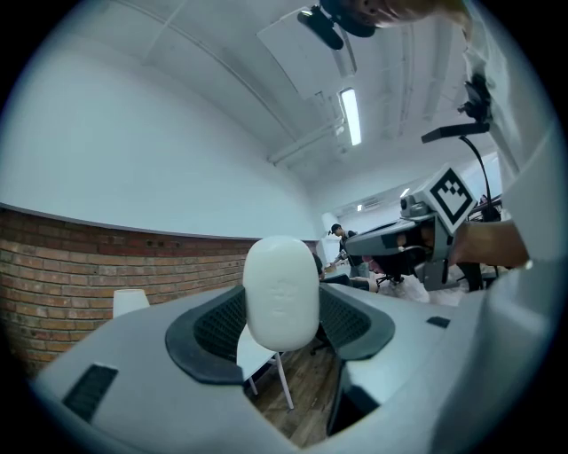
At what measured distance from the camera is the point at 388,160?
290.3 centimetres

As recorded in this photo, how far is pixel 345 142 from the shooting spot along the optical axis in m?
2.206

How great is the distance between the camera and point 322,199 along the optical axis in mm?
3527

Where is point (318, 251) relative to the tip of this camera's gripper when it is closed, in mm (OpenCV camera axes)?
(857, 655, 3218)

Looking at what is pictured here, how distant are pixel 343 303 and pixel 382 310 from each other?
0.022m

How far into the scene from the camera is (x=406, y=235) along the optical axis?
0.486ft

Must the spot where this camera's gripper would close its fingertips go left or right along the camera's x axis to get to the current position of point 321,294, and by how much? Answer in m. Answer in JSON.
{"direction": "right", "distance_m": 0.020}

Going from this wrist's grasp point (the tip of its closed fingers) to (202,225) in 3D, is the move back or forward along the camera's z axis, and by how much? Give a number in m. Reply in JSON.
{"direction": "forward", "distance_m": 0.740}

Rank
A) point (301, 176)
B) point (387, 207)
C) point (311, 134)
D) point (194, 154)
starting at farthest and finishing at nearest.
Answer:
point (387, 207), point (301, 176), point (311, 134), point (194, 154)

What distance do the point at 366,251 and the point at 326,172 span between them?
3.769 m

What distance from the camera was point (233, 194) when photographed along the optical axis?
1.210m

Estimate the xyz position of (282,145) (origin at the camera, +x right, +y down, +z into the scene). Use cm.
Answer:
(-3.0, -146.9, 231.8)

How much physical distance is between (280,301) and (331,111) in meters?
2.360

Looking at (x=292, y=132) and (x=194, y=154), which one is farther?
(x=292, y=132)

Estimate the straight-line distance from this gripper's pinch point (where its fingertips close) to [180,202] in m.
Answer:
0.944

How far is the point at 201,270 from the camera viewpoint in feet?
2.828

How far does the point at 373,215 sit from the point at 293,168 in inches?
132.26

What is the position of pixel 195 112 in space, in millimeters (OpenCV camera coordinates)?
(-871, -1102, 946)

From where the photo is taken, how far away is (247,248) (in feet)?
4.408

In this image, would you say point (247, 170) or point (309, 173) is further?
point (309, 173)

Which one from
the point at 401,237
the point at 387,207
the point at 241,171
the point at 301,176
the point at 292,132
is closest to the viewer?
the point at 401,237

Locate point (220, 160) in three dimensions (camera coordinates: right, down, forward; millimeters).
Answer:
(-614, -616, 1153)

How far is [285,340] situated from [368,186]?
391.6 centimetres

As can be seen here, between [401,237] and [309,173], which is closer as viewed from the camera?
[401,237]

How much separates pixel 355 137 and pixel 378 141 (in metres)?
1.853

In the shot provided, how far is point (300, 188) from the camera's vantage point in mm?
3192

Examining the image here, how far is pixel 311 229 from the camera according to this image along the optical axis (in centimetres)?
299.7
